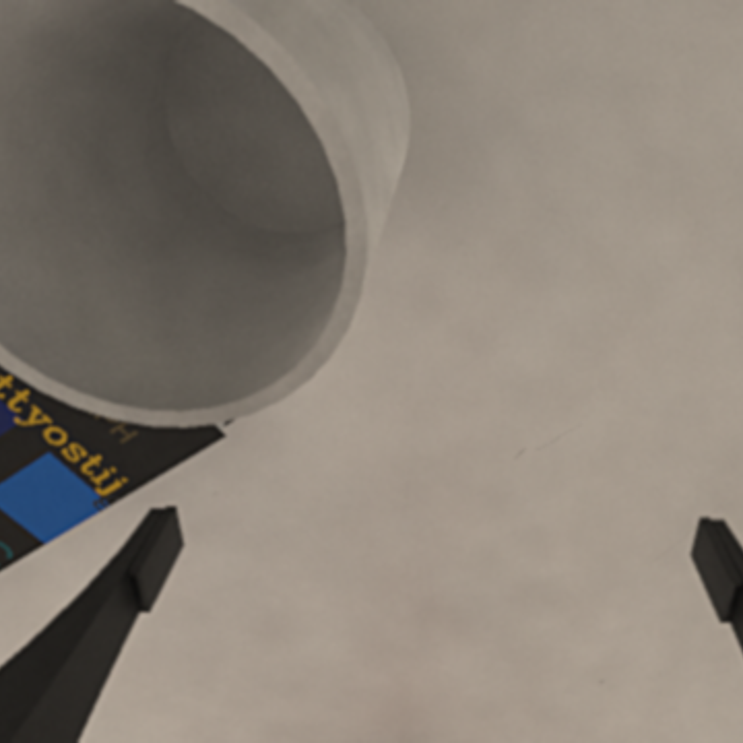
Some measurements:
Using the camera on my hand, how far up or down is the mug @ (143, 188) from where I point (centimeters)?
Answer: up 4.7cm
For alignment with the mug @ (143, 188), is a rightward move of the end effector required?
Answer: no
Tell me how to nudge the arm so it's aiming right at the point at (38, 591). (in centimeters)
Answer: left 16.2cm; down 11.8cm
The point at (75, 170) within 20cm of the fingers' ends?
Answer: yes
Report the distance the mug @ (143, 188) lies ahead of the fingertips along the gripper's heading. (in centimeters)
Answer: around 6.5cm
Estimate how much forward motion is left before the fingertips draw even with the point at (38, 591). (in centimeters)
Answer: around 10.0cm
